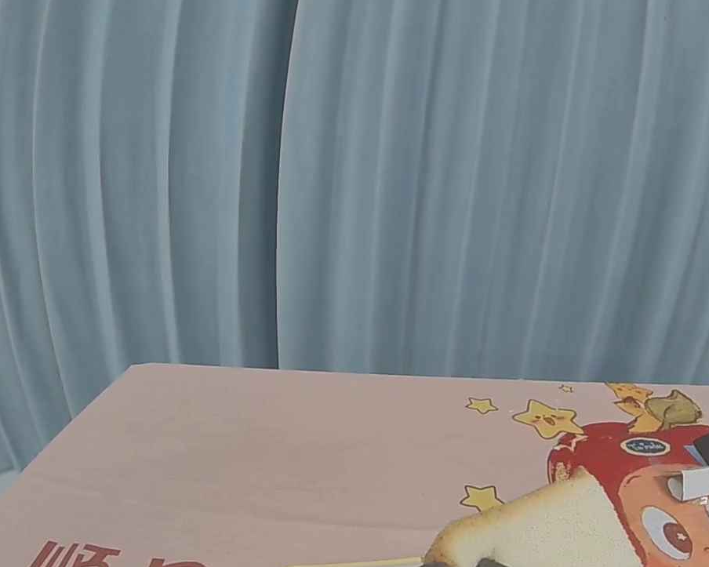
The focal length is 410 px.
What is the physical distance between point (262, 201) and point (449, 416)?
0.711 metres

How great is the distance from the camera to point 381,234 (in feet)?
3.214

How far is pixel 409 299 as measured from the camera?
103.9 centimetres

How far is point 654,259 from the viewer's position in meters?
0.932

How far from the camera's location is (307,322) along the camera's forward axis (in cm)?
101.6

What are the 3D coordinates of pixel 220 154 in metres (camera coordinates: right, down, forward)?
(-0.307, -0.294, 0.937)

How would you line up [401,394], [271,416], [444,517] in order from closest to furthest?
[444,517] → [271,416] → [401,394]

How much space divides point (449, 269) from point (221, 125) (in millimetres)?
624

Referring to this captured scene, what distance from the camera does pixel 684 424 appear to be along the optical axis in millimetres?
391

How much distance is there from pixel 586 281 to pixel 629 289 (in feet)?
0.507

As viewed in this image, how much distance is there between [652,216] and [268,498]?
1.116 metres

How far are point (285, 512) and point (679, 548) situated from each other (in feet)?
1.065

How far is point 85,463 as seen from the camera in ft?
1.108

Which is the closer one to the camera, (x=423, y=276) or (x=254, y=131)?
(x=254, y=131)

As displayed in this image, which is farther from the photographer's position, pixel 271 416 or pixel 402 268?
pixel 402 268

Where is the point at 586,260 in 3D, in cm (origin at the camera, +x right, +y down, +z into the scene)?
(58.1, -7.5, 94.0)

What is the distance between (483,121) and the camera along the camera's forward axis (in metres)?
0.889

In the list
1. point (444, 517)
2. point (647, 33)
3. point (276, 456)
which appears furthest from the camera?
point (647, 33)

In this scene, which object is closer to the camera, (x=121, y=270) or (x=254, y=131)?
(x=254, y=131)

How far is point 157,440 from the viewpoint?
379 millimetres

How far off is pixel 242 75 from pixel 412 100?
378mm

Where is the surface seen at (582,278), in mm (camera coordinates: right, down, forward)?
(579, -30, 952)

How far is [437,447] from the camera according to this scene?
0.373 metres
